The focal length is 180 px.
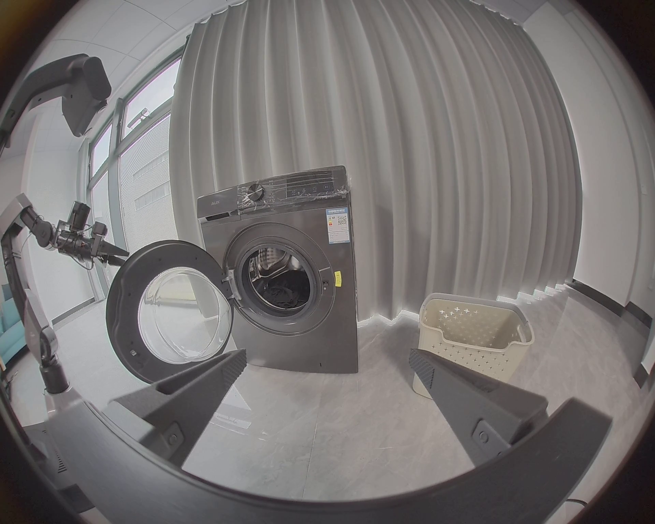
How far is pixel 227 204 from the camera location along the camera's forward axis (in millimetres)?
566

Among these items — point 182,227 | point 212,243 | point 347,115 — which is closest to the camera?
point 212,243

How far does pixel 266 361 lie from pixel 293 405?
0.256m

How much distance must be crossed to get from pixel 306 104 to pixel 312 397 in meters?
1.450

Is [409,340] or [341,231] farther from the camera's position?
[409,340]

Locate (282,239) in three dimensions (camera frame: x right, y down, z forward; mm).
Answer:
(-152, -75, 586)

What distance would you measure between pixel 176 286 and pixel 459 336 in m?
2.489

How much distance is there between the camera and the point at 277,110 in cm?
83.1

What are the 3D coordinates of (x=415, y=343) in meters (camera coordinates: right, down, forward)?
(0.473, 0.443, 0.848)

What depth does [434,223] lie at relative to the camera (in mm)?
875

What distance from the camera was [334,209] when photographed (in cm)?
52.8

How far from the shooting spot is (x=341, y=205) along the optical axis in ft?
1.715

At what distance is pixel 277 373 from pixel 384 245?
878 millimetres

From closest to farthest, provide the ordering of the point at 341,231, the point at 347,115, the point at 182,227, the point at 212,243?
the point at 341,231 < the point at 212,243 < the point at 347,115 < the point at 182,227

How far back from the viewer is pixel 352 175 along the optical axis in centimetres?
86.4

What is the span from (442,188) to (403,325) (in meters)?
0.847

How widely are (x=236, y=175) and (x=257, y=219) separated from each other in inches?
24.47

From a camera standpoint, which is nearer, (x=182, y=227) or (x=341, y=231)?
(x=341, y=231)

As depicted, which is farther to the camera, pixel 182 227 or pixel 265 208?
pixel 182 227

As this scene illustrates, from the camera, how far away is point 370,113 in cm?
77.8

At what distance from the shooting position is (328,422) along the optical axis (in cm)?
50.4

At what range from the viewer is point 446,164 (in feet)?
2.615

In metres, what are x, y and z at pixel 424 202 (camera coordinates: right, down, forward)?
(0.531, -0.324, 0.873)
